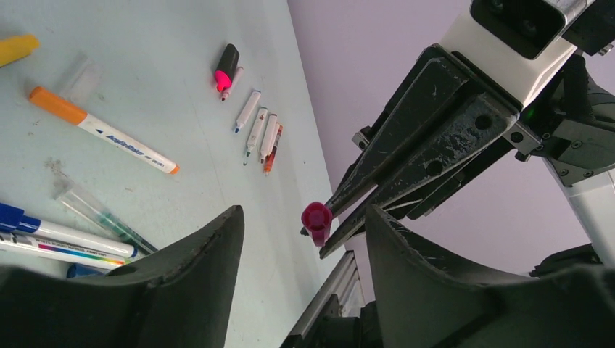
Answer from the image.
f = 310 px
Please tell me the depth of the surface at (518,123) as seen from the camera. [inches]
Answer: 6.4
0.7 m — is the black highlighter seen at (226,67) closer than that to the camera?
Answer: yes
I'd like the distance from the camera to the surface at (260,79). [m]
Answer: 0.528
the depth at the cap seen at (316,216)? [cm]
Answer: 17.1
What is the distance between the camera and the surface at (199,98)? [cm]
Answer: 36.6
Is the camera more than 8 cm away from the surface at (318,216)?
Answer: yes
